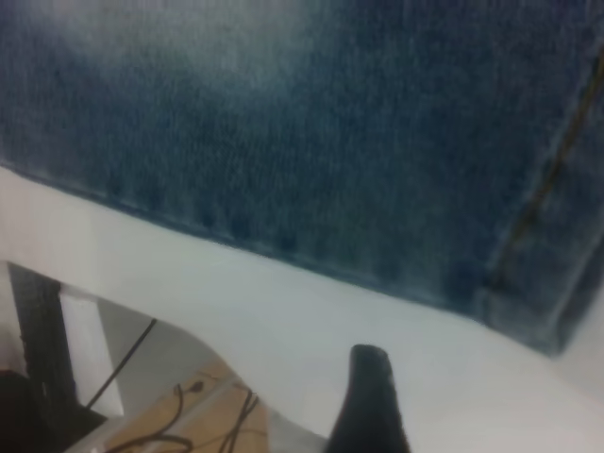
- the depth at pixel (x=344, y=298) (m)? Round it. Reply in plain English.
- Close to 0.21 metres.
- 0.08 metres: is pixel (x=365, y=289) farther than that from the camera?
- Yes.
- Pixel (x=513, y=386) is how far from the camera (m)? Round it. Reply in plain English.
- Close to 0.18 metres.
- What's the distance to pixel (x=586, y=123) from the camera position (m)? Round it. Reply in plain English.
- Close to 0.14 metres.
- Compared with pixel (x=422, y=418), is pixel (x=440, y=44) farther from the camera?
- Yes.
